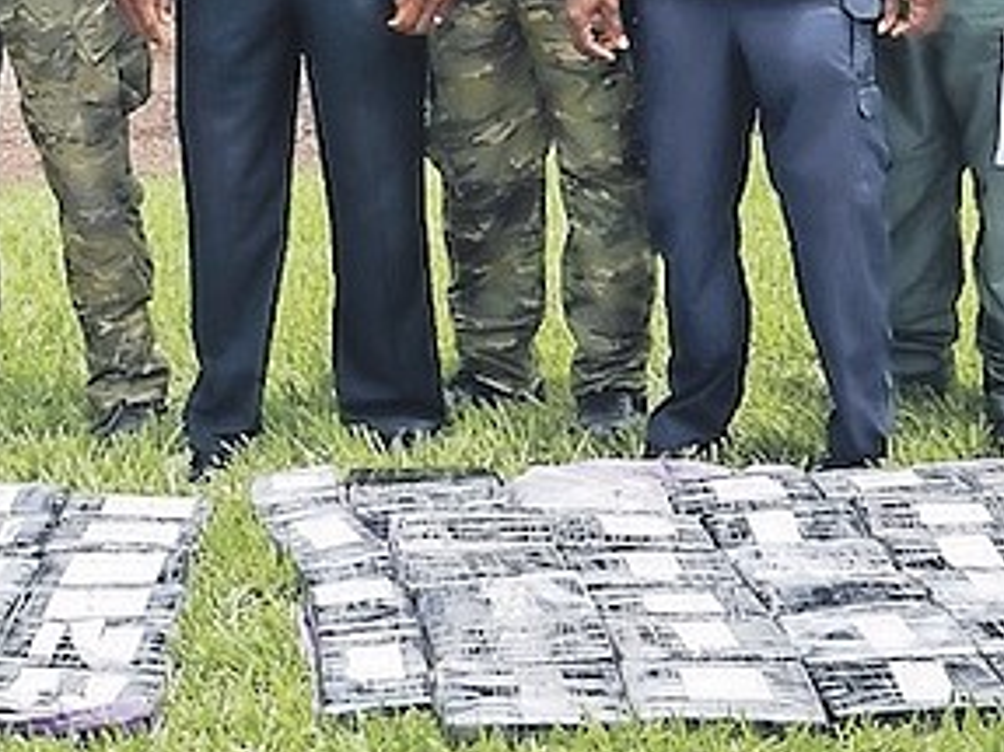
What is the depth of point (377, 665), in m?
4.133
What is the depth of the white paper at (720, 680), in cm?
403.1
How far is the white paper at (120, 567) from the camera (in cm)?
450.8
